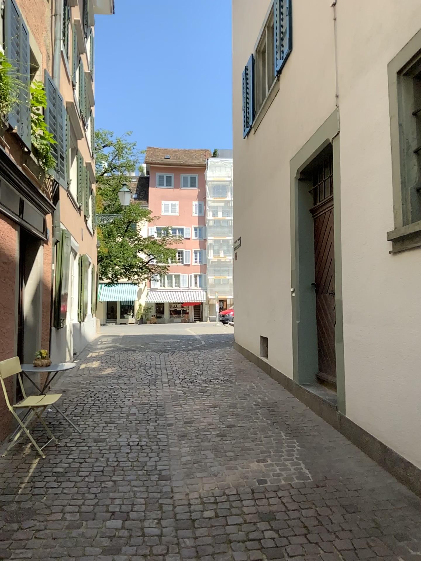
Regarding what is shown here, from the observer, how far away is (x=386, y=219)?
142 inches

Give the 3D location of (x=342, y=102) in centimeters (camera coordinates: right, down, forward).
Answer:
(127, -171, 456)

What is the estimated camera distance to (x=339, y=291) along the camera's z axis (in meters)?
4.59

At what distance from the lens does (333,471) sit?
3645 millimetres

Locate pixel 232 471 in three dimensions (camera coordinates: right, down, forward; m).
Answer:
(0.17, 1.52, 3.69)

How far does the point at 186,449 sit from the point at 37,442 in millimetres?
1384

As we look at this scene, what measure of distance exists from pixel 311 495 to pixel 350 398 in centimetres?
140

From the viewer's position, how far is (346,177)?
4496 millimetres

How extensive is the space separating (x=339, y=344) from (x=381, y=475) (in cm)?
137

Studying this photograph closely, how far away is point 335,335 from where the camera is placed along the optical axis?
15.4ft

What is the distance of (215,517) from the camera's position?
2980mm

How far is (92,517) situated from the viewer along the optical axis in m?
2.95

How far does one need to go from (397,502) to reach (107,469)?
216cm

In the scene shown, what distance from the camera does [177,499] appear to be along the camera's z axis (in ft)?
10.6

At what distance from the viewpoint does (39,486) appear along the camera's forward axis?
3379 mm

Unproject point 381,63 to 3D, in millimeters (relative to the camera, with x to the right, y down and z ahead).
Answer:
(1345, -1703, 3699)
